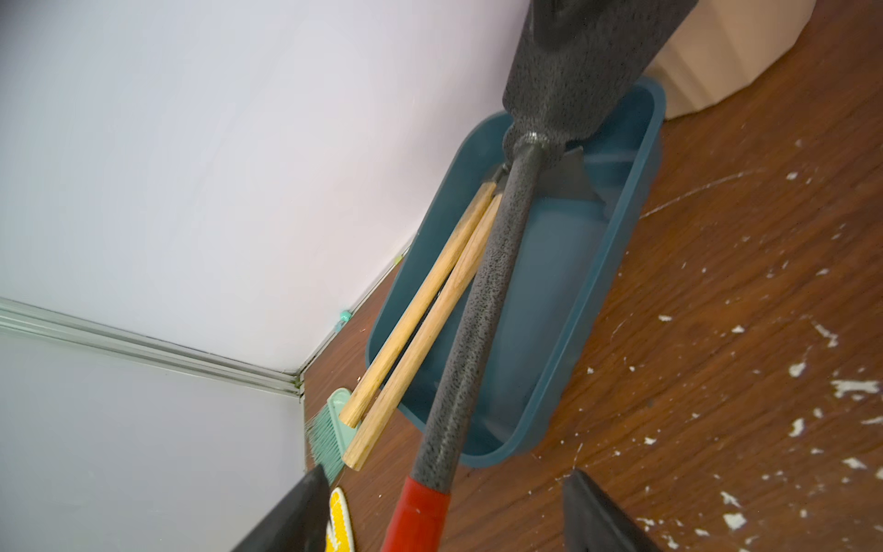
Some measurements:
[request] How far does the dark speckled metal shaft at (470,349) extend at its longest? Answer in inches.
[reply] 8.4 in
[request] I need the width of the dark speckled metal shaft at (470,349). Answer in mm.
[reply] 21 mm
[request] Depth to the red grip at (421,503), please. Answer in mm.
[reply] 141 mm
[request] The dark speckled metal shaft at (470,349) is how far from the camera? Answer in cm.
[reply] 17.3 cm
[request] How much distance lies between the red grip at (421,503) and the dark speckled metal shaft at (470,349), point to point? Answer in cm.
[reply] 7.3 cm
